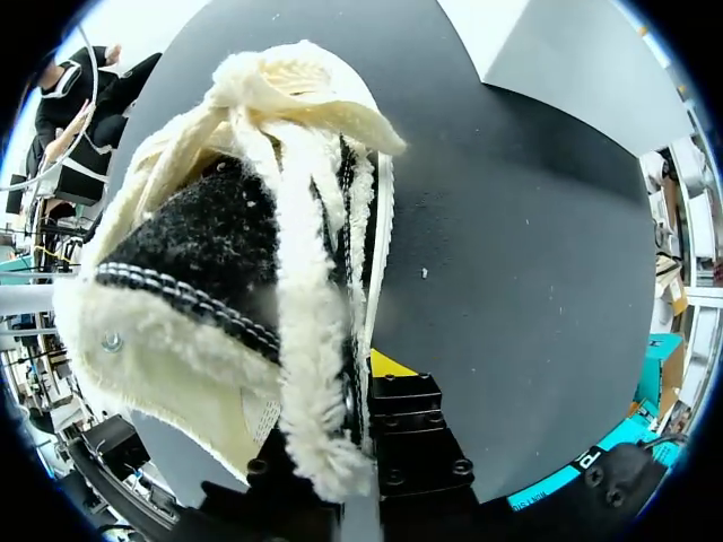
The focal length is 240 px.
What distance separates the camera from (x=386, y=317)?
128 mm

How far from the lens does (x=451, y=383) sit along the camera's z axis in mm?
128

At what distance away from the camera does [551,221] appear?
0.417 ft

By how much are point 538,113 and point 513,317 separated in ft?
0.559

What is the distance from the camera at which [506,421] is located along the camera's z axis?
12.6cm

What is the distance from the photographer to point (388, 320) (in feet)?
0.421

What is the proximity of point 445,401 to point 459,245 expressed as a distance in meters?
0.097

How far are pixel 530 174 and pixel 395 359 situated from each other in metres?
0.154

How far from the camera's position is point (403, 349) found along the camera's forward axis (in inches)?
5.04

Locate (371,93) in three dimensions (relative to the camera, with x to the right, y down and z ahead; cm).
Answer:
(0.5, -11.9, 13.0)

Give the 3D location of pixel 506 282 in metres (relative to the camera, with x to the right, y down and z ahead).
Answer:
(0.088, 0.009, 0.128)

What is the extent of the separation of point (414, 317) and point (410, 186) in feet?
0.242

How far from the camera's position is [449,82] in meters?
0.129

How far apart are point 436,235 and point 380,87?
11.0 cm

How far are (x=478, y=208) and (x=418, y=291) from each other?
62mm

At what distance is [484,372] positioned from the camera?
0.417 feet

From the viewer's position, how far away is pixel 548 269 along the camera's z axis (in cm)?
12.7

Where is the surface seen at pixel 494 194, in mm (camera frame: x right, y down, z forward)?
(82, -46, 128)
